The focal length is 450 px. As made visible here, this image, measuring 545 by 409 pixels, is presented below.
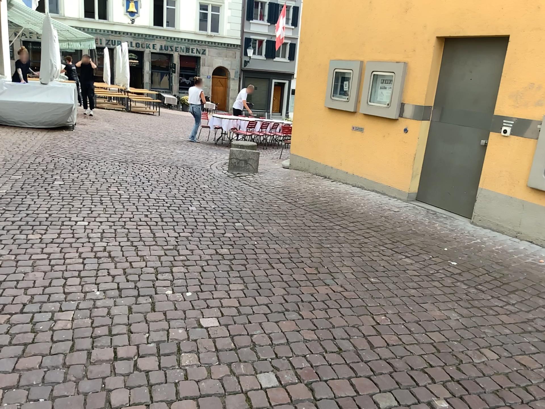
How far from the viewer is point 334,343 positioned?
2.49 m

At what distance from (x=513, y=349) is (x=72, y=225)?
3.47 metres

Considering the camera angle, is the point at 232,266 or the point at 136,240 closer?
the point at 232,266

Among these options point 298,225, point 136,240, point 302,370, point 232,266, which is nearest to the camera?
point 302,370

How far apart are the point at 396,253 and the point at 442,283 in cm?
65

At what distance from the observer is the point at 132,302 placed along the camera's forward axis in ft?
8.87

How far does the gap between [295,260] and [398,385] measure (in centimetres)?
164

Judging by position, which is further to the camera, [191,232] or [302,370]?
[191,232]

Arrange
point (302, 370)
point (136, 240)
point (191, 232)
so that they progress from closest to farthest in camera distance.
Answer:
point (302, 370) < point (136, 240) < point (191, 232)

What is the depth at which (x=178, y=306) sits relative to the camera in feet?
8.90

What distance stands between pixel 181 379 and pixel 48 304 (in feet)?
3.41

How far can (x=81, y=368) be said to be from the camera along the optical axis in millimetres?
2064

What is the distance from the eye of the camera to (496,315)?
120 inches

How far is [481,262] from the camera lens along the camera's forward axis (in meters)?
4.05

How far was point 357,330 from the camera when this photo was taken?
2.66 meters

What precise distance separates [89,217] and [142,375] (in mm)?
2521

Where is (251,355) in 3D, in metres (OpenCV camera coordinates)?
(-0.09, 0.76, 2.29)

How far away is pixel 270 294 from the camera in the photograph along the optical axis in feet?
9.90

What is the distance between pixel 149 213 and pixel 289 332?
247 cm

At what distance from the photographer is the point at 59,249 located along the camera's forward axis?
3.44 m

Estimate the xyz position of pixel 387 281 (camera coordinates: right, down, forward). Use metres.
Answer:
(0.91, 0.58, 3.44)

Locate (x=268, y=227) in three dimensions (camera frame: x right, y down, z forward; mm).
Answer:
(2, 231, 4516)

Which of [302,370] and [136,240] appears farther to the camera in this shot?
[136,240]
